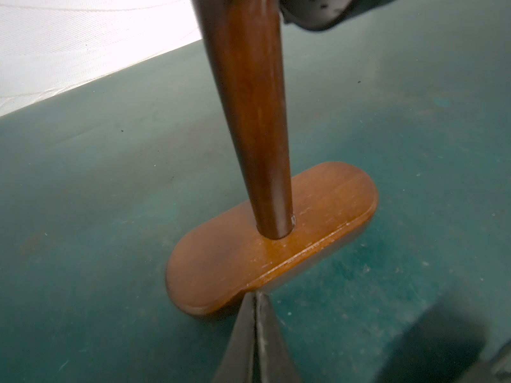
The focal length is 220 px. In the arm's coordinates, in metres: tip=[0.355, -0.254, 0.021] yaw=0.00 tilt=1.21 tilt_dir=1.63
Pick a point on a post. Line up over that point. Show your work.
Post: at (239, 24)
Going straight down, the gripper lands at: (260, 313)
Offset right in the picture ≈ 0.012 m, after correcting for the viewing angle (in raw pixels, the point is left of the landing spot)
Offset up in the picture ≈ 0.029 m
Picture right, in the arm's axes = (cos(yaw), sin(yaw)) = (cos(0.00), sin(0.00)) = (1.000, 0.000)
Picture up, in the arm's axes = (-sin(yaw), cos(yaw)) = (0.000, 1.000)
Move = offset right × picture right + offset up × picture up = 0.012 × (1.000, 0.000) + 0.029 × (0.000, 1.000) = (0.012, 0.029) m
Target = tip + move = (0.355, -0.254) + (0.012, 0.029) = (0.367, -0.225) m
Distance to move = √(0.012² + 0.029²) = 0.031 m
Lined up to begin with (within 0.02 m)? 0.031 ≥ 0.02, so no
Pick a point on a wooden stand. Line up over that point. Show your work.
Wooden stand: at (239, 254)
Going straight down, the gripper lands at: (260, 313)
Offset right in the picture ≈ -0.007 m
Offset up in the picture ≈ 0.022 m
Picture right, in the arm's axes = (cos(yaw), sin(yaw)) = (cos(0.00), sin(0.00)) = (1.000, 0.000)
Picture up, in the arm's axes = (-sin(yaw), cos(yaw)) = (0.000, 1.000)
Move = offset right × picture right + offset up × picture up = -0.007 × (1.000, 0.000) + 0.022 × (0.000, 1.000) = (-0.007, 0.022) m
Target = tip + move = (0.355, -0.254) + (-0.007, 0.022) = (0.348, -0.232) m
Distance to move = √((-0.007)² + 0.022²) = 0.023 m
Lined up to begin with (within 0.02 m)? 0.023 ≥ 0.02, so no
